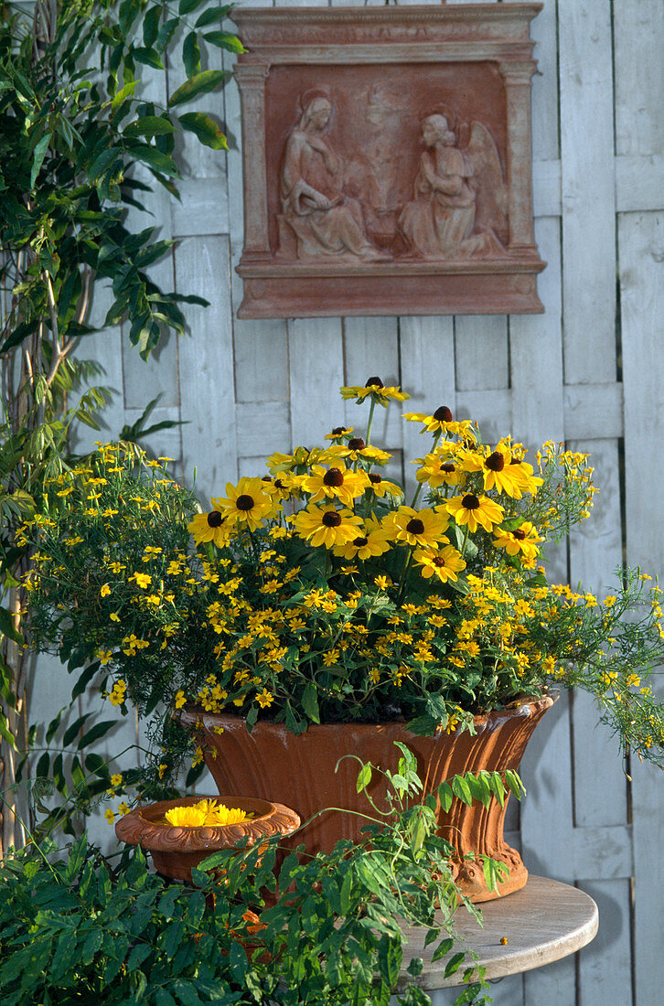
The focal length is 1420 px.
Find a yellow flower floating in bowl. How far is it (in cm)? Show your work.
Location: (205, 815)
Edge pixels: (164, 816), (251, 814)
Size in the image = √((251 - 164)² + (816 - 814)²) = 87 px
True size ≈ 9.5 cm
Depth = focal length × true size / size in the image = 1420 × 9.5 / 87 = 155.1 cm
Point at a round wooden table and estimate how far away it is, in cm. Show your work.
Location: (517, 924)
Edge pixels: (401, 976), (595, 905)
Size in the image = √((595 - 401)² + (976 - 905)²) = 207 px
True size ≈ 22.8 cm
Depth = focal length × true size / size in the image = 1420 × 22.8 / 207 = 156.4 cm
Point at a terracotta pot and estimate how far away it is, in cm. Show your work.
Location: (372, 744)
Edge pixels: (203, 751), (505, 802)
Size in the image = √((505 - 203)² + (802 - 751)²) = 306 px
True size ≈ 34.8 cm
Depth = focal length × true size / size in the image = 1420 × 34.8 / 306 = 161.5 cm
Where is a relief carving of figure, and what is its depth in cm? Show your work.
Location: (320, 193)
Edge pixels: (304, 101), (336, 255)
Size in the image = √((336 - 304)² + (255 - 101)²) = 157 px
True size ≈ 24.4 cm
Depth = focal length × true size / size in the image = 1420 × 24.4 / 157 = 220.7 cm
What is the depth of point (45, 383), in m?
2.122
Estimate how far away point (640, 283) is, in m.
2.248
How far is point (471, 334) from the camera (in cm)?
224.0
